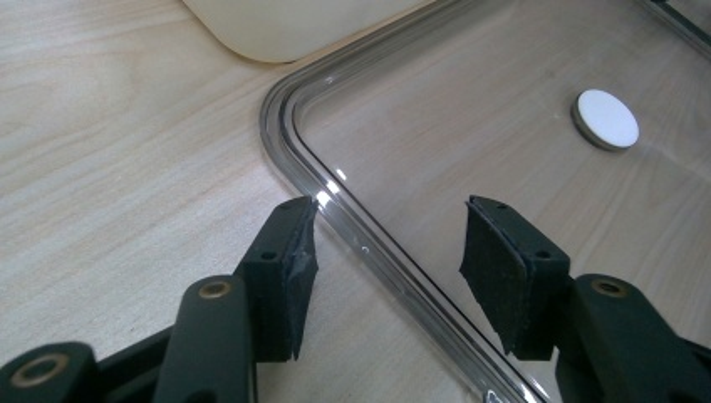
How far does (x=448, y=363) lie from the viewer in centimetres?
11.8

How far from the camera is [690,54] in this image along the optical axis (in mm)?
251

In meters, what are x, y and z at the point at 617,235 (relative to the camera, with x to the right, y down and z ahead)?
(0.117, 0.015, 0.161)

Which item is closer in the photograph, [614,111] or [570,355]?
[570,355]

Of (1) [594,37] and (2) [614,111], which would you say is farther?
(1) [594,37]

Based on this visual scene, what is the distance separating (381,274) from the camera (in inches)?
4.90

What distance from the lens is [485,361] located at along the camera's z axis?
120 mm

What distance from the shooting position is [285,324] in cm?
7.2

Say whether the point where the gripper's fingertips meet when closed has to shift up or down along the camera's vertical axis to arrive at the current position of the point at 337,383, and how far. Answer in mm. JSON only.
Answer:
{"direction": "down", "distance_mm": 46}

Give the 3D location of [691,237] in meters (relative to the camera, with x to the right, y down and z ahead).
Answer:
(0.161, 0.017, 0.173)

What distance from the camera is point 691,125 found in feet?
0.70

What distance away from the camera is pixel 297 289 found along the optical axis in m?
0.08

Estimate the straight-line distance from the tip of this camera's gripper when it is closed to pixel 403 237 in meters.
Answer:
0.02

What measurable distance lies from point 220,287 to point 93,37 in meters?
0.12

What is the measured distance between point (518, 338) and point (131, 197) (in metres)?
0.12

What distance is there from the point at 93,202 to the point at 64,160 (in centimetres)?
1.7

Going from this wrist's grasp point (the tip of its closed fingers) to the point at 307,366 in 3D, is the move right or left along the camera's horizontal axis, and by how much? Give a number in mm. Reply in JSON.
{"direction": "left", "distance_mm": 24}

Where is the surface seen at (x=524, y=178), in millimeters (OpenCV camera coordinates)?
(74, -10, 161)

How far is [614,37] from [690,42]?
7.6 cm

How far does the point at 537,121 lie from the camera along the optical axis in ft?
0.59

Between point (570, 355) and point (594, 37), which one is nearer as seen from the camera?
point (570, 355)

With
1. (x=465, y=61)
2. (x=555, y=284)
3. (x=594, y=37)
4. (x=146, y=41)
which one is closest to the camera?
(x=555, y=284)

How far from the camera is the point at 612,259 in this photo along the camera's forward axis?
6.08 inches

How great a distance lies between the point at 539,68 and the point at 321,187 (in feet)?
0.48

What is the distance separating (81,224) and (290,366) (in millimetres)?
75

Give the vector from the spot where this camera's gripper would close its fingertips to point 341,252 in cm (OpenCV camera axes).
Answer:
(-1.5, 1.0, 1.1)

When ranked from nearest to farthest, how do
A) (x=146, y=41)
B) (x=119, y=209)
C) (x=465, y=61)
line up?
1. (x=119, y=209)
2. (x=146, y=41)
3. (x=465, y=61)
